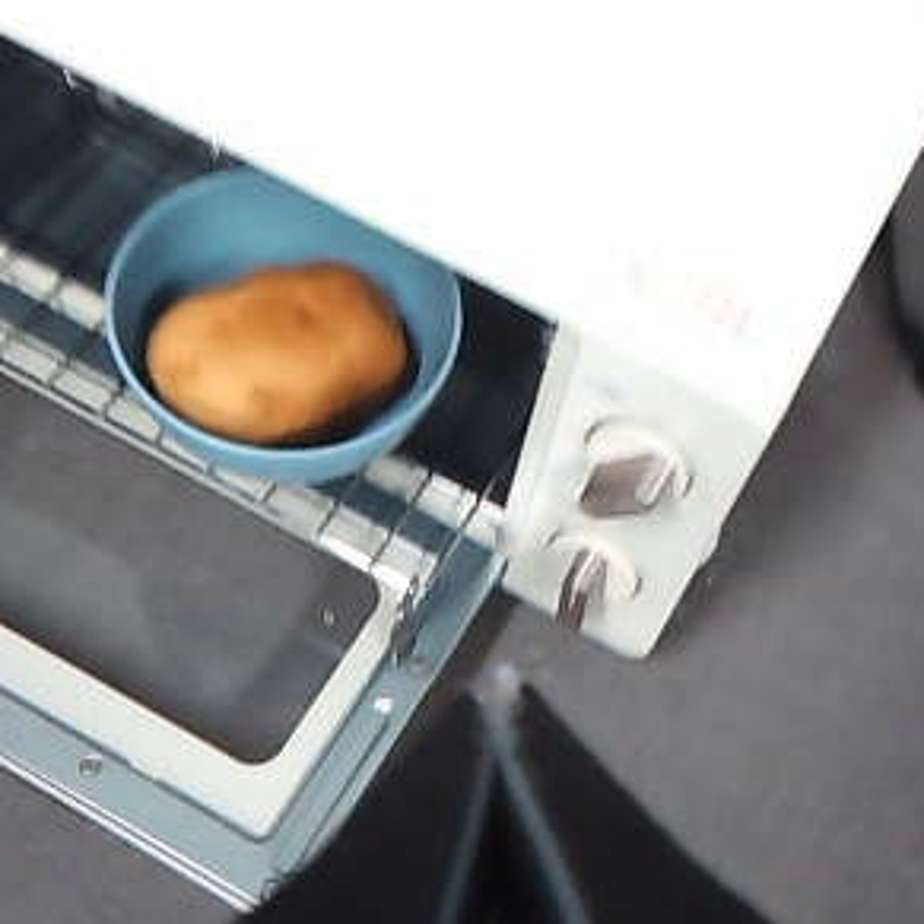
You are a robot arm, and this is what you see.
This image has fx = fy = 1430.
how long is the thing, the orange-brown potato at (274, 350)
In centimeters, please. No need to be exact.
9 centimetres
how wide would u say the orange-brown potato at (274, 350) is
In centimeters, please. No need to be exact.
6 centimetres
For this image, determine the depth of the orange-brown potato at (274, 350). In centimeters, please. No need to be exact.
47 centimetres
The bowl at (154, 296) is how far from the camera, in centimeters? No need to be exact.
51 centimetres
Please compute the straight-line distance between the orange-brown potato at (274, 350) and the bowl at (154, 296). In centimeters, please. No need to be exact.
6 centimetres
